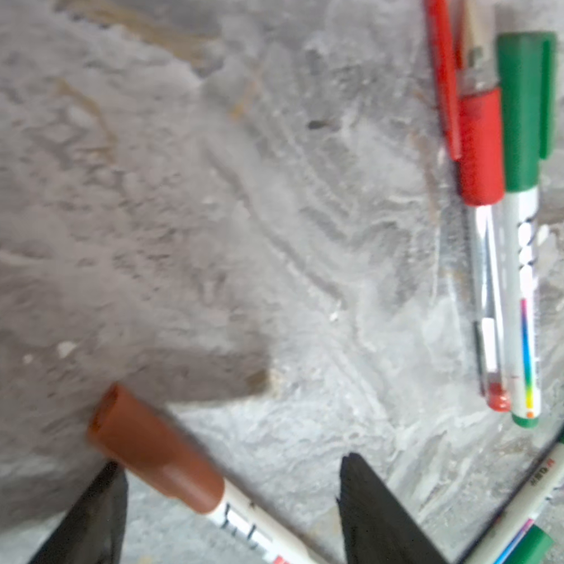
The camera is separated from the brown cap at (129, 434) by 9 centimetres.
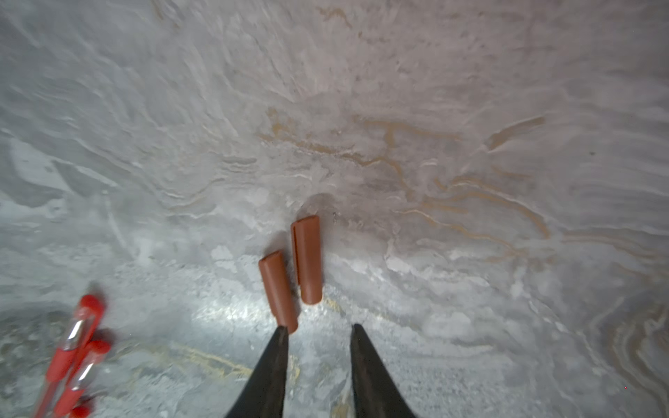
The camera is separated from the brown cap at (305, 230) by 11 centimetres.
